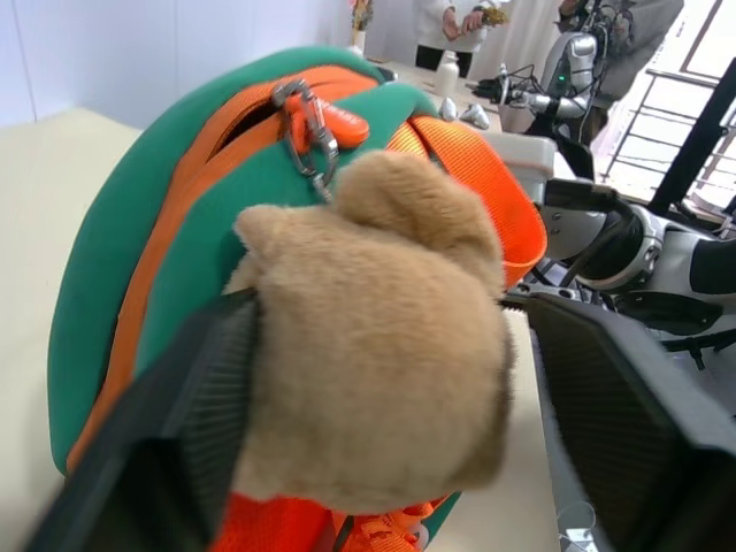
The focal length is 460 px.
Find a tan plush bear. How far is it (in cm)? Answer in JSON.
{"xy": [382, 393], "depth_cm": 8.2}
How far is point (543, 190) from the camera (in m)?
0.214
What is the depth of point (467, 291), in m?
0.091
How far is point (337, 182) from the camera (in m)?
0.101
